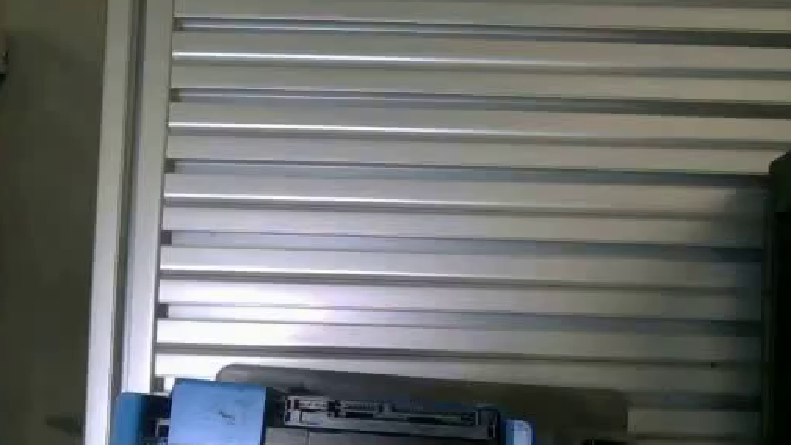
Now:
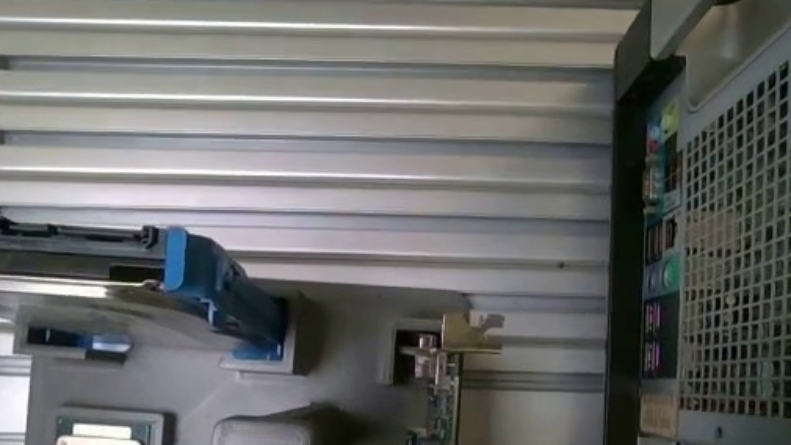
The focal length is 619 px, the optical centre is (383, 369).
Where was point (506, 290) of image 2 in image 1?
[659, 388]
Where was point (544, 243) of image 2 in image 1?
[697, 343]
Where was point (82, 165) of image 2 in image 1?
[251, 265]
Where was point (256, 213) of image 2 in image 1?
[421, 314]
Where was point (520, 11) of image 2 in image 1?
[672, 121]
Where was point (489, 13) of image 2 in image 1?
[642, 122]
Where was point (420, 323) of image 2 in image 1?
[603, 435]
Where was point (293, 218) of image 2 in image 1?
[457, 318]
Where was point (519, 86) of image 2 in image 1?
[672, 193]
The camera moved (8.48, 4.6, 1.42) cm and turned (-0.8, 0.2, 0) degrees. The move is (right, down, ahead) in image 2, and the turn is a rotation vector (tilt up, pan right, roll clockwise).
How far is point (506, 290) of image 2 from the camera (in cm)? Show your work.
Match in image 1: (659, 388)
Lens distortion: small
Without the rotation = (659, 388) rotated by (0.8, -0.2, 0) degrees = (656, 379)
Disparity in x = 656 - 506 = 150 px
Pixels from centre = 656 - 383 = 273 px
Depth = (focal length * move right - pixels from centre * move ahead) / disparity = (619 * 8.48 - 273 * 1.42) / 150 = (5249.12 - 387.66) / 150 = 4861.46 / 150 = 32.4 cm
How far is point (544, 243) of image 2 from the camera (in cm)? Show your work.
Match in image 1: (697, 343)
Lens distortion: small
Without the rotation = (697, 343) rotated by (0.8, -0.2, 0) degrees = (695, 334)
Disparity in x = 695 - 544 = 151 px
Pixels from centre = 695 - 383 = 312 px
Depth = (focal length * move right - pixels from centre * move ahead) / disparity = (619 * 8.48 - 312 * 1.42) / 151 = (5249.12 - 443.04) / 151 = 4806.08 / 151 = 31.8 cm
